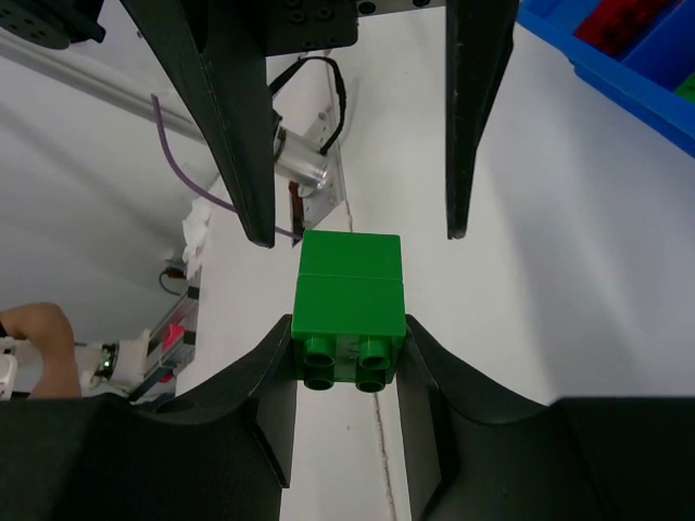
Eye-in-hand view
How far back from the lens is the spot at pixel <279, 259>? 26.7 inches
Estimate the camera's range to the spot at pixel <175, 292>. 57.6 inches
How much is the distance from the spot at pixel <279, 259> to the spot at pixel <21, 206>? 36.2 inches
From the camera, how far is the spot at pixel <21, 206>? 44.8 inches
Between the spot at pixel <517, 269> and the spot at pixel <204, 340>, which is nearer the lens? the spot at pixel <517, 269>
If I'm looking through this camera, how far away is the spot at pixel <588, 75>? 12.8 inches
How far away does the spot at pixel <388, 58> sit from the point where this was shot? 23.3 inches
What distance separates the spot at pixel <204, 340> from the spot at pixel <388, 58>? 24.3 inches
